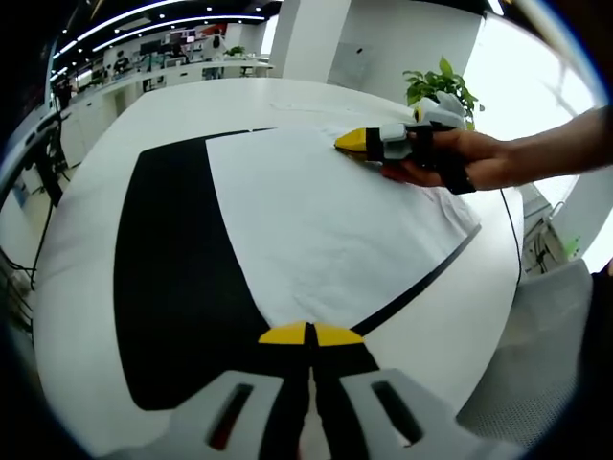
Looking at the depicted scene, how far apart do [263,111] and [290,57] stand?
8.255ft

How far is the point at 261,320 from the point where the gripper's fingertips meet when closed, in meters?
0.034

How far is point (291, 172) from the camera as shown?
8.87 inches

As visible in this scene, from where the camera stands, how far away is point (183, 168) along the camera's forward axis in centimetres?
20.2

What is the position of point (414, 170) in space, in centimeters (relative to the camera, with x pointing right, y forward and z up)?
(12.9, 21.6, 7.4)

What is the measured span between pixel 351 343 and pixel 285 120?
385mm

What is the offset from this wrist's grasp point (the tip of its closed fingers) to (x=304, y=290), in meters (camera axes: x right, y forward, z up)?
(-0.007, 0.021, 0.016)

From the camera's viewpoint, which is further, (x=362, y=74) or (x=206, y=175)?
(x=362, y=74)

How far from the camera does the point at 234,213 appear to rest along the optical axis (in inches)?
6.72

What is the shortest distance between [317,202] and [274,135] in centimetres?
16.0

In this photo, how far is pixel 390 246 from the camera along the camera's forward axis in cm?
17.6

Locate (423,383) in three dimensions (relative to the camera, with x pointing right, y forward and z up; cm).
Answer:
(8.8, 10.2, -11.8)

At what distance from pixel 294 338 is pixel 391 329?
86 mm

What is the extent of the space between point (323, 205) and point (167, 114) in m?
0.435

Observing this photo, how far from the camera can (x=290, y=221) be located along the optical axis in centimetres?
17.6

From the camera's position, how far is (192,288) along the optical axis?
120 millimetres

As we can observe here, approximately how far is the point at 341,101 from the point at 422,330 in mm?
735

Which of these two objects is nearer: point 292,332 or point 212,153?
point 292,332

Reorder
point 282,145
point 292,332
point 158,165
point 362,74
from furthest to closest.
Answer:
point 362,74 > point 282,145 > point 158,165 > point 292,332

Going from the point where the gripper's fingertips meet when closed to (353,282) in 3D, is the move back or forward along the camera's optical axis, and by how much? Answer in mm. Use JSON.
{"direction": "forward", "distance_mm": 32}

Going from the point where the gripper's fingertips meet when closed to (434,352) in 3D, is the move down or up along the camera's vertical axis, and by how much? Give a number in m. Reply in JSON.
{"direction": "down", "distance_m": 0.043}

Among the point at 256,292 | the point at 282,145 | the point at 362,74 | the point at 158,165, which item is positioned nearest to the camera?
the point at 256,292

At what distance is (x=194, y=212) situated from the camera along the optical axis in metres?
0.163

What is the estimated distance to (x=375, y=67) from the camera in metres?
2.123

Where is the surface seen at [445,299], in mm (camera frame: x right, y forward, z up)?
(135, 158, -68)

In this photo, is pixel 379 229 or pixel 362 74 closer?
pixel 379 229

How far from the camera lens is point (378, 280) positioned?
0.153 m
